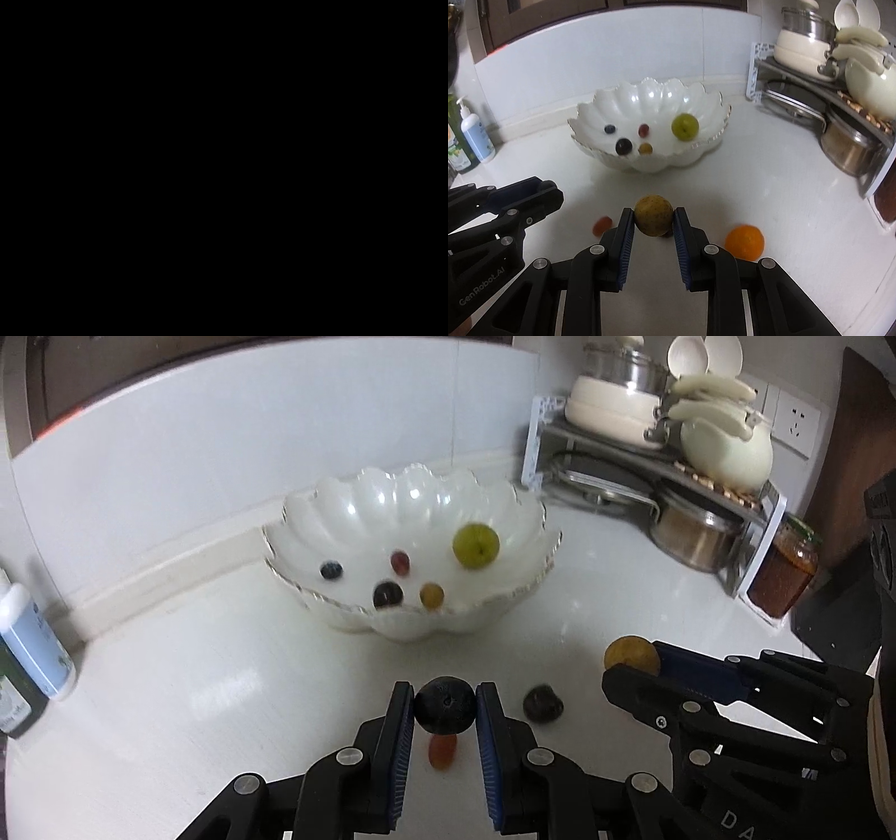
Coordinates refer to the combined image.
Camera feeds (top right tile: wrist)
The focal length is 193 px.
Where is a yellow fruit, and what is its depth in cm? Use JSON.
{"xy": [654, 218], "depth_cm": 11.1}
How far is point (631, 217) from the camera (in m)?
0.113
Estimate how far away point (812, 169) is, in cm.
26.5
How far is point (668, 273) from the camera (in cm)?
18.1
